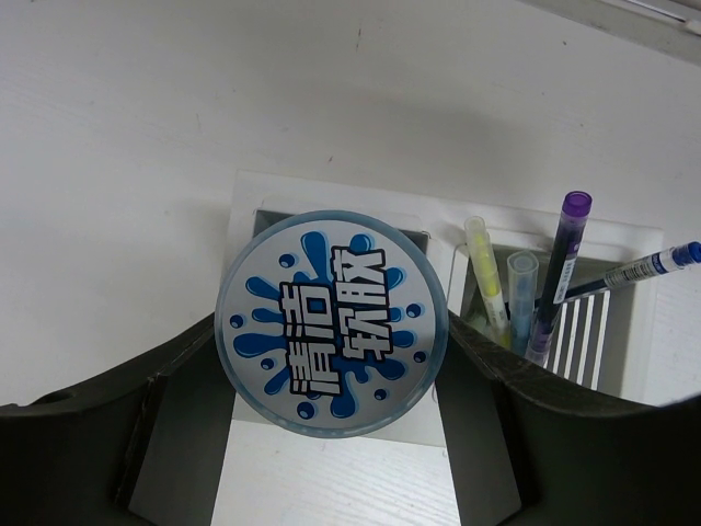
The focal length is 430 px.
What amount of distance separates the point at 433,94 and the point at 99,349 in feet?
1.004

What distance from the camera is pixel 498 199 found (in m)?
0.309

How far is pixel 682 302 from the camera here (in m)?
0.311

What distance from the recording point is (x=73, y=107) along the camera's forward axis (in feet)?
1.012

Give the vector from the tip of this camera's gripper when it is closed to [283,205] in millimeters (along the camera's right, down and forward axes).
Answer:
(-25, -44, 36)

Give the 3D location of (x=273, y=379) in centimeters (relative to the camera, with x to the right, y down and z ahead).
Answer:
(-2.1, 2.9, 11.2)

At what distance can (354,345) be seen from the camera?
0.363ft

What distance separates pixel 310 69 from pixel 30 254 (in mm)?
245

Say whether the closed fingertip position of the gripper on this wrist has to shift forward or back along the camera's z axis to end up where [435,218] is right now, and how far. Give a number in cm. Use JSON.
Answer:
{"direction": "forward", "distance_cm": 3.9}

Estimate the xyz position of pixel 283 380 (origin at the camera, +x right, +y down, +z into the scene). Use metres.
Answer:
(-0.018, 0.029, 0.112)

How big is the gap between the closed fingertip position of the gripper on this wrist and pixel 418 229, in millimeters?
61

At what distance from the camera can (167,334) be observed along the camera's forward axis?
12.25 inches

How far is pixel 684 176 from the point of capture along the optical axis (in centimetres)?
30.9

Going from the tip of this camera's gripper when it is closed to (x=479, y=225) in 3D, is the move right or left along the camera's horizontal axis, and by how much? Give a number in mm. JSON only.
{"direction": "right", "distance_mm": 56}

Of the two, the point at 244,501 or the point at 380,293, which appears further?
the point at 244,501

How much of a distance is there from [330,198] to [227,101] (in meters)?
0.172

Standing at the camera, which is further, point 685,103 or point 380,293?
point 685,103

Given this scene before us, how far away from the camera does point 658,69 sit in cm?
30.9

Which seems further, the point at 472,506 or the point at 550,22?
the point at 550,22

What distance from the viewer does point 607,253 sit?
0.605ft

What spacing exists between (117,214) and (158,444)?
0.899 feet

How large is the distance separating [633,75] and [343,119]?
0.214 metres

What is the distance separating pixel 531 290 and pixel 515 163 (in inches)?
5.84

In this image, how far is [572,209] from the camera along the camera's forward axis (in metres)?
0.157

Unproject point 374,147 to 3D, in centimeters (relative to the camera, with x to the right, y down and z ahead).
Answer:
(1.5, -8.8, 30.9)
